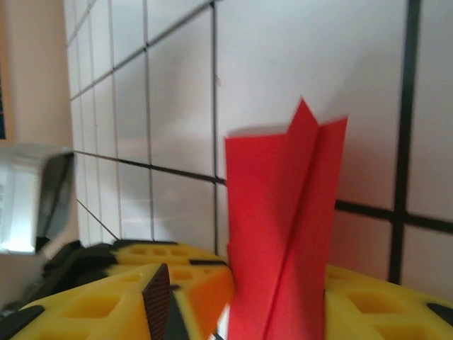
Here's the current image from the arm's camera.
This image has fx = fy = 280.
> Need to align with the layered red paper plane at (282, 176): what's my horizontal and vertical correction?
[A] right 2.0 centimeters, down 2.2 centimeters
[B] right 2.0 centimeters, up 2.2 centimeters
[B]
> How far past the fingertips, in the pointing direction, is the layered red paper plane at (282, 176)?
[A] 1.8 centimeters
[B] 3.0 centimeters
[B]
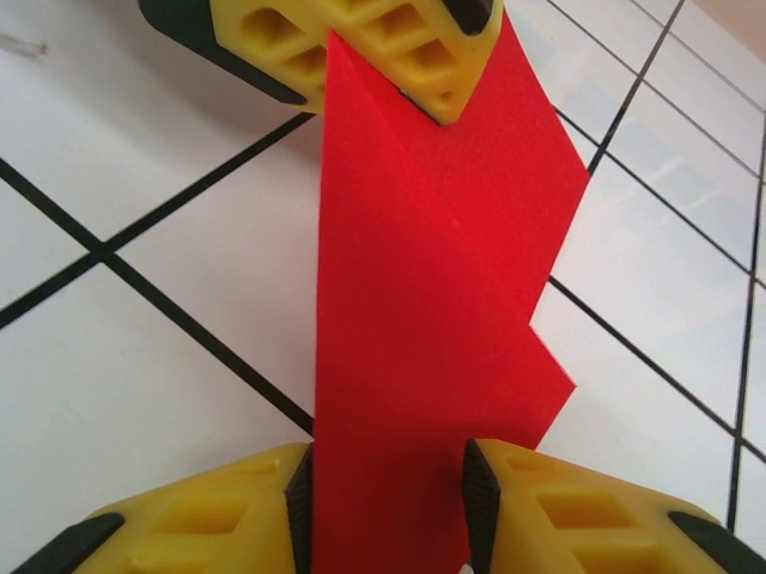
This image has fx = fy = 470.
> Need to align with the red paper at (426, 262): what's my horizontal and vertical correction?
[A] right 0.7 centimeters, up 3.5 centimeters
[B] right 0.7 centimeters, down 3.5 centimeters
[A]
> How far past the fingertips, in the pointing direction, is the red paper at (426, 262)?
2.0 centimeters.
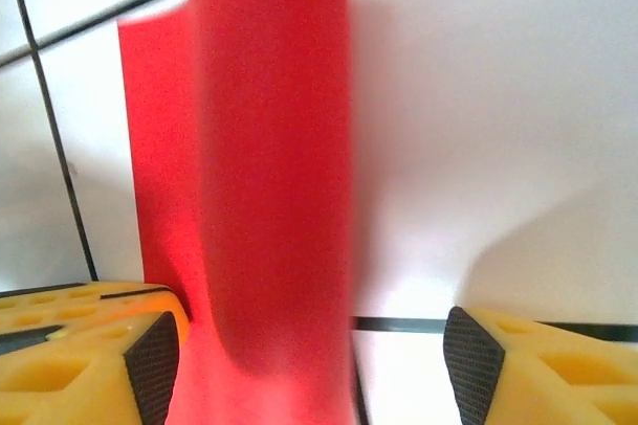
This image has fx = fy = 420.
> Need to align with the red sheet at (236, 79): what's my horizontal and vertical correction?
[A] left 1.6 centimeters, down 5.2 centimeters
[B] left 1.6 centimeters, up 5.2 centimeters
[B]
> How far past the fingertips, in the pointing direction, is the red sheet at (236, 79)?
1.9 centimeters.
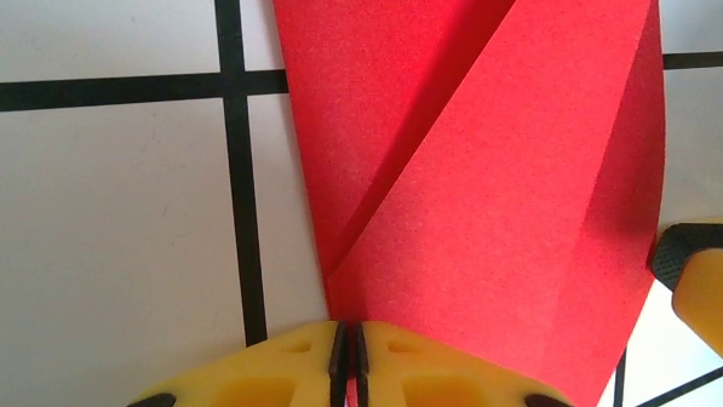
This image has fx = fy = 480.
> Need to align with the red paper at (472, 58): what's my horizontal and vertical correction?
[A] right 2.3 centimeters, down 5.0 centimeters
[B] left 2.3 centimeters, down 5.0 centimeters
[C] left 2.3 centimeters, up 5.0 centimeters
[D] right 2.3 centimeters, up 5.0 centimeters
[D]
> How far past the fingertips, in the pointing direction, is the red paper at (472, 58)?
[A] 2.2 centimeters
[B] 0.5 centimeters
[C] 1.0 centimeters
[A]
